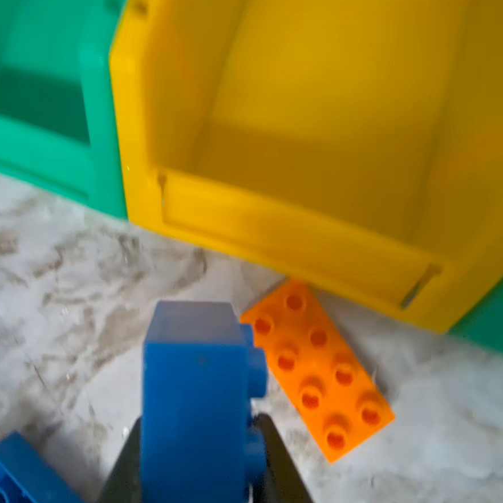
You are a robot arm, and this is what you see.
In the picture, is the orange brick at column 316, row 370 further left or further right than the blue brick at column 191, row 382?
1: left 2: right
2
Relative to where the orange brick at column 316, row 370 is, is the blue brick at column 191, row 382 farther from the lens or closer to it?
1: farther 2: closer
2
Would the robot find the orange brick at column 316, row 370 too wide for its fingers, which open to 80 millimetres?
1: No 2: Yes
1
